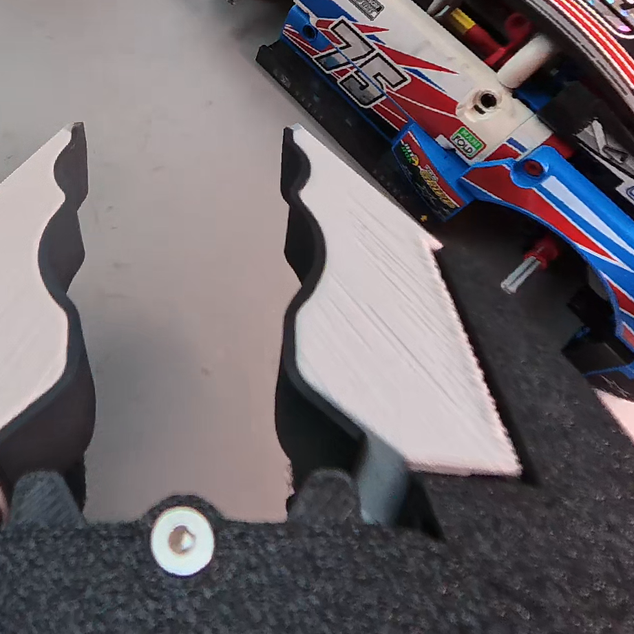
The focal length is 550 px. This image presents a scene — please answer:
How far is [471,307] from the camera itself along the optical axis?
0.091 m

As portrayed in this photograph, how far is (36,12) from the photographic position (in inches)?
7.24

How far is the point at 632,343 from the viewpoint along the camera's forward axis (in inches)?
7.57

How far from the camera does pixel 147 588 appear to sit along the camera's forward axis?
53mm

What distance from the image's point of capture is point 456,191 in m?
0.195

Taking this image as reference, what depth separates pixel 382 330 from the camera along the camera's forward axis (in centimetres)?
8.5

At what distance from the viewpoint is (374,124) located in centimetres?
21.0

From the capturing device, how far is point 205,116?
0.648 ft

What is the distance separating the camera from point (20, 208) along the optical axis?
9.0 centimetres
